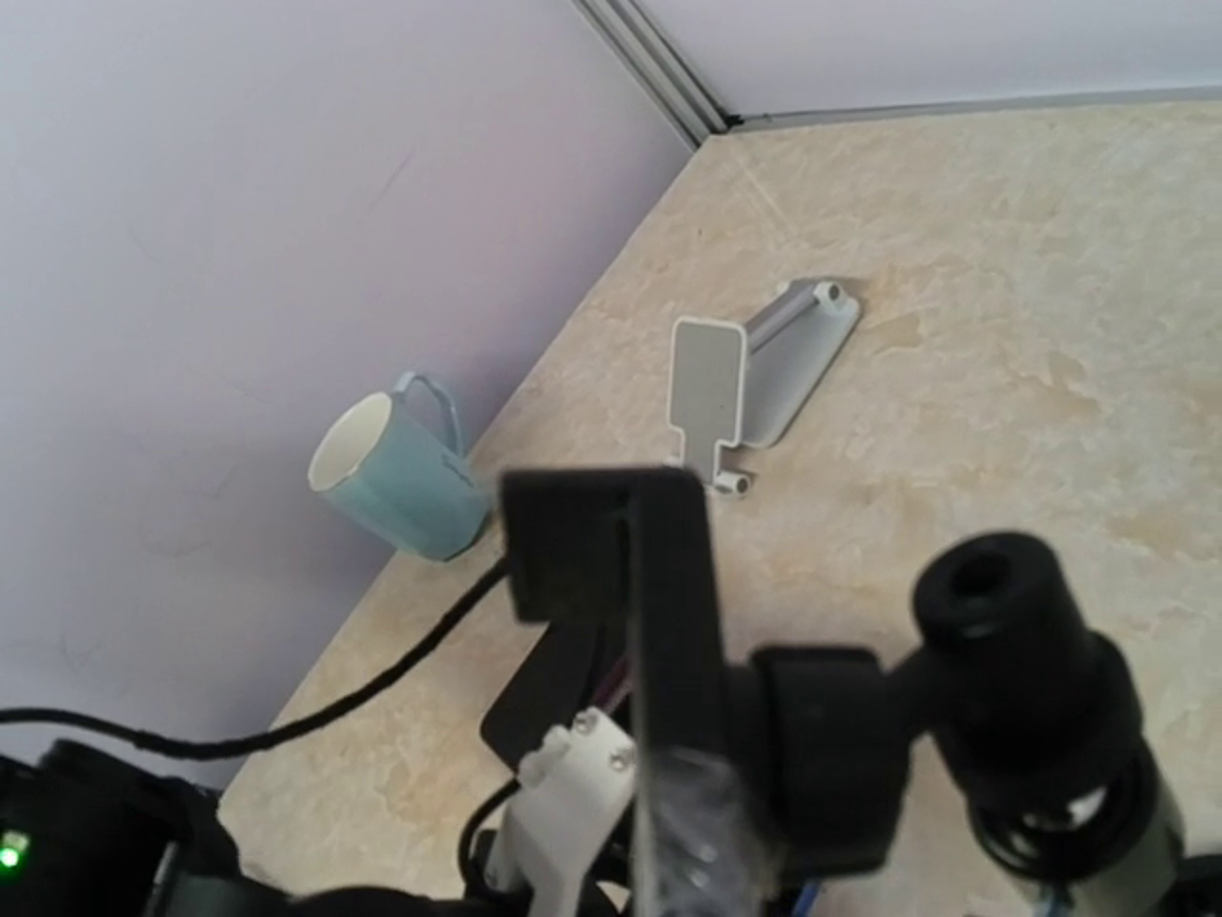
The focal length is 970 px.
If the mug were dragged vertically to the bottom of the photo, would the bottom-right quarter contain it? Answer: No.
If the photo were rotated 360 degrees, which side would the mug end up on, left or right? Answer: Left.
